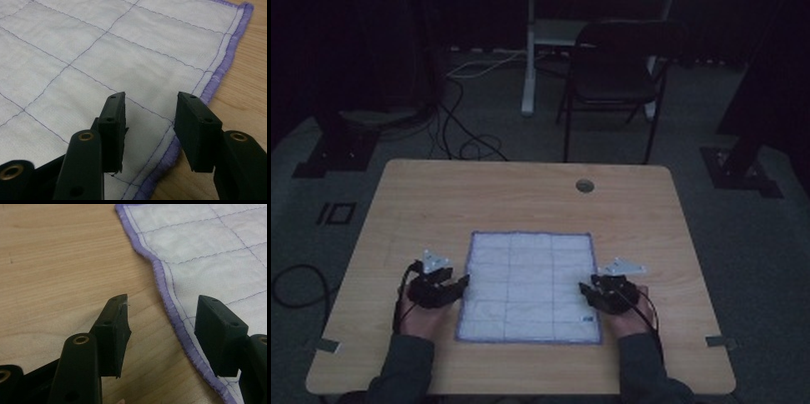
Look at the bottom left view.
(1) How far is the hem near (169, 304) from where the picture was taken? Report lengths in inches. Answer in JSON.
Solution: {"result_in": 4.9}
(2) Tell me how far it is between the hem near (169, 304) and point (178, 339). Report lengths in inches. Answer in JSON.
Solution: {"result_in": 1.0}
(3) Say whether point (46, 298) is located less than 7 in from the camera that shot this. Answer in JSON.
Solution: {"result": true}
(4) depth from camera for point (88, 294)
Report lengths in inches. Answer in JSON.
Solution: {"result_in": 5.0}
